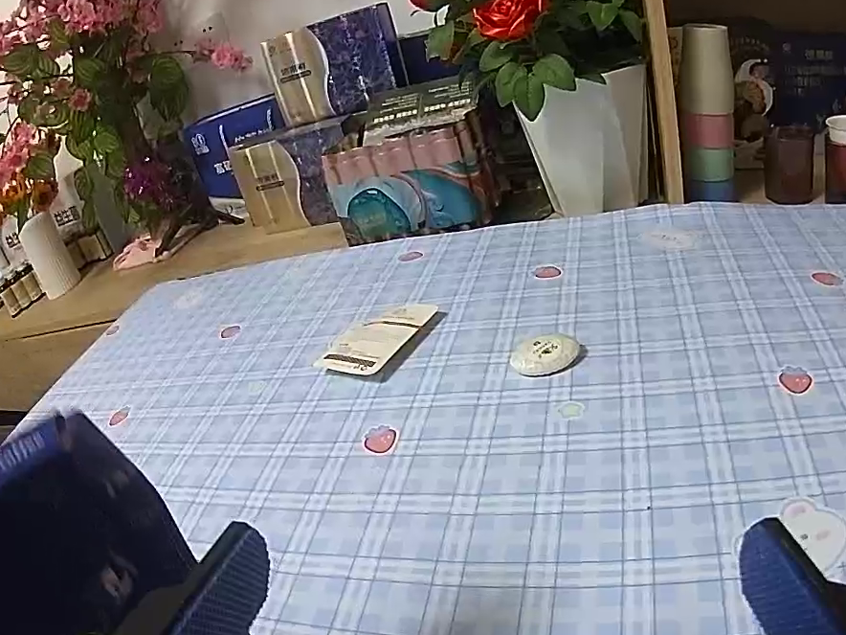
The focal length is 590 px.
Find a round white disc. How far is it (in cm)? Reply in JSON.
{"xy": [546, 353], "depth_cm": 44.2}
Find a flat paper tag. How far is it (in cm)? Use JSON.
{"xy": [379, 342], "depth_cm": 50.0}
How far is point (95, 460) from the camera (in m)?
0.13
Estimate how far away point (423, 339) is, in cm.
51.6
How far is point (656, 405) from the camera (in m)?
0.39
